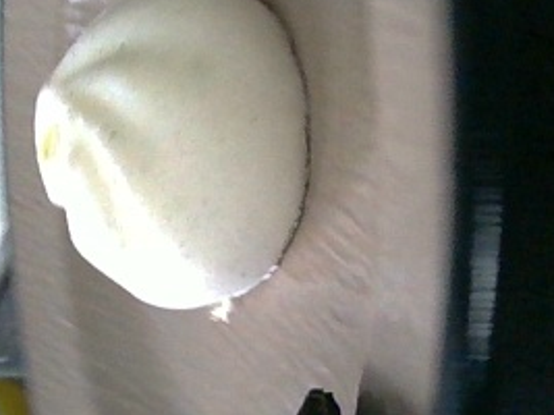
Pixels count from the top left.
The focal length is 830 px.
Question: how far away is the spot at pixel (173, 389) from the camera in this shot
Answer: The z-distance from the camera to the spot at pixel (173, 389) is 17.6 cm.

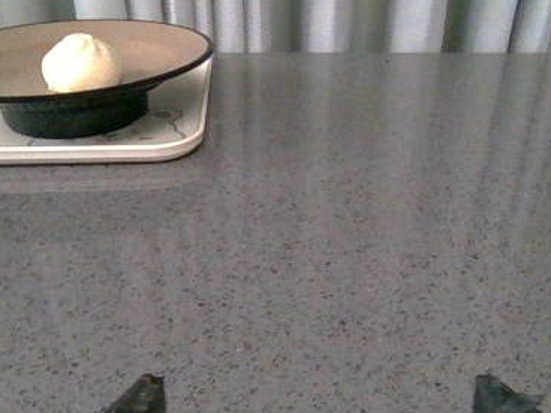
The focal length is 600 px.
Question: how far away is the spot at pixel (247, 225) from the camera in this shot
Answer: The z-distance from the camera to the spot at pixel (247, 225) is 33.7 cm.

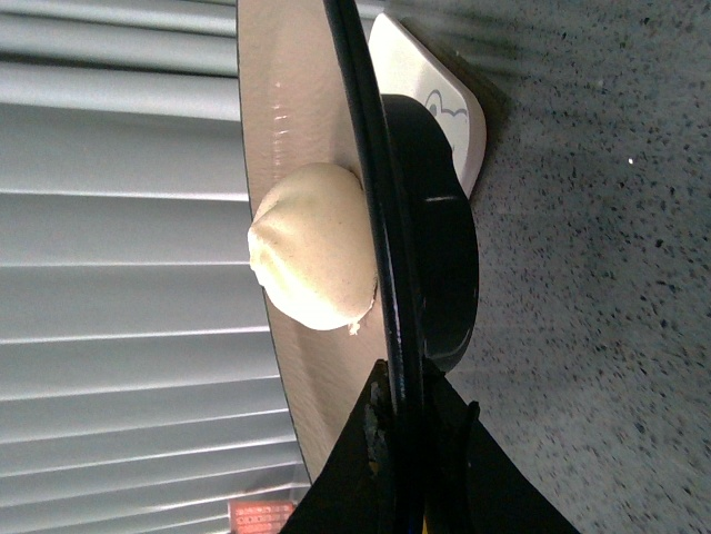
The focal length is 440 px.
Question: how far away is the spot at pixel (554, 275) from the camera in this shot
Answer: The z-distance from the camera to the spot at pixel (554, 275) is 18.8 cm.

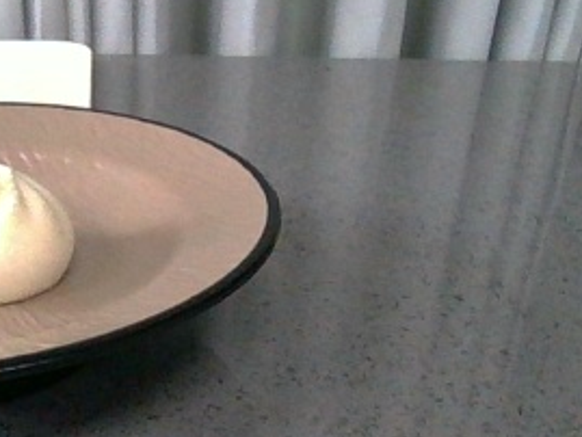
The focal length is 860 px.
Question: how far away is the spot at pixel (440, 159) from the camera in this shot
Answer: The z-distance from the camera to the spot at pixel (440, 159) is 51.9 cm.

